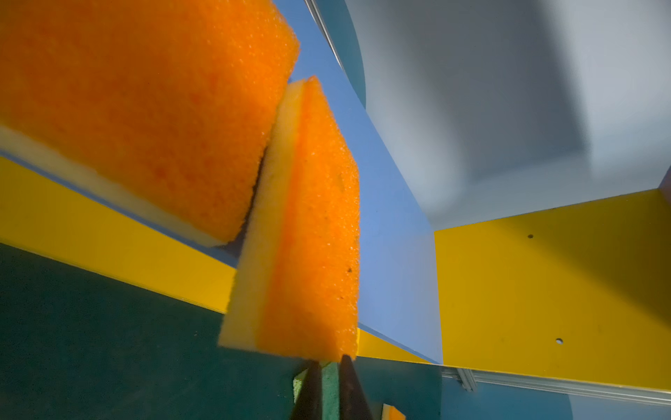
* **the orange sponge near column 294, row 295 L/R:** Left
